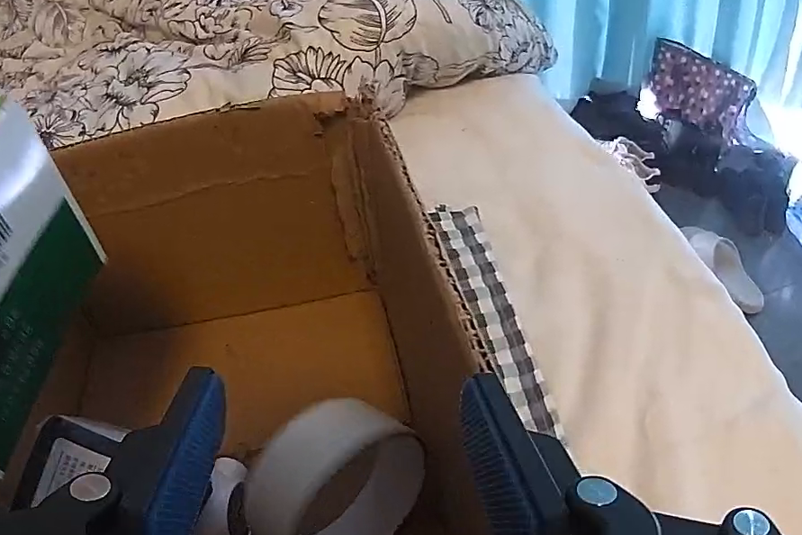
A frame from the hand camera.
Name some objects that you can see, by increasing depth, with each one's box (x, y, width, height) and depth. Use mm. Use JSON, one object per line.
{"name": "white slipper", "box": [680, 227, 84, 88], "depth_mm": 1140}
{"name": "patterned bag", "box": [645, 39, 112, 104], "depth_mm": 1485}

